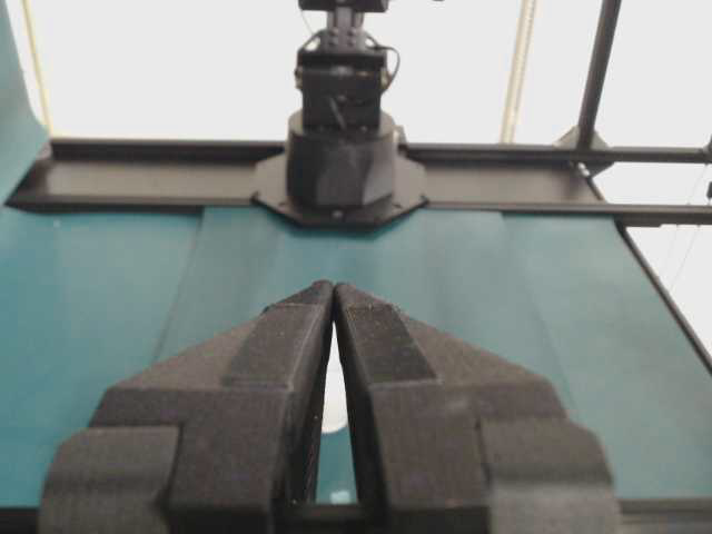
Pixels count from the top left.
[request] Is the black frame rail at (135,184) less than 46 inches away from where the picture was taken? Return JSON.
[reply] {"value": true}
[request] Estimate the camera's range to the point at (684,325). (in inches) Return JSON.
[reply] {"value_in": 23.2}
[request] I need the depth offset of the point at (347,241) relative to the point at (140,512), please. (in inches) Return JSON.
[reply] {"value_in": 24.5}
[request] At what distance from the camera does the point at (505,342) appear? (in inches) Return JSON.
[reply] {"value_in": 22.3}
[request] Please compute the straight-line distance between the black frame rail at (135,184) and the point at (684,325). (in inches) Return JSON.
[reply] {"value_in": 22.9}
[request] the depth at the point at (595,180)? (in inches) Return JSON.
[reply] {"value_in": 33.0}
